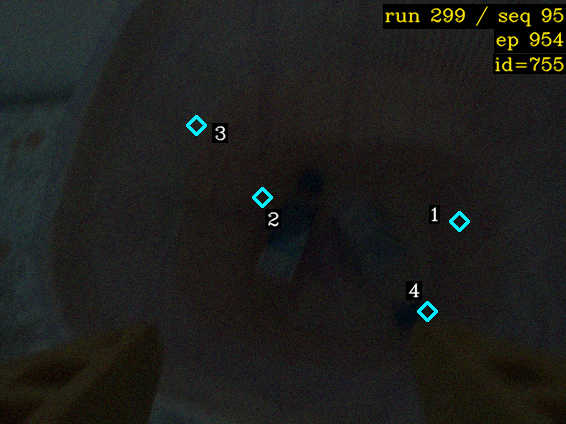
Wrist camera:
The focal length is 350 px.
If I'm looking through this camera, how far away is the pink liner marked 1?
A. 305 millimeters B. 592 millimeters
A
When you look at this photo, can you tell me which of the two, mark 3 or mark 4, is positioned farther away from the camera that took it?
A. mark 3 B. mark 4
B
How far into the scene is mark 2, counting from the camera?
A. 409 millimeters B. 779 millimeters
A
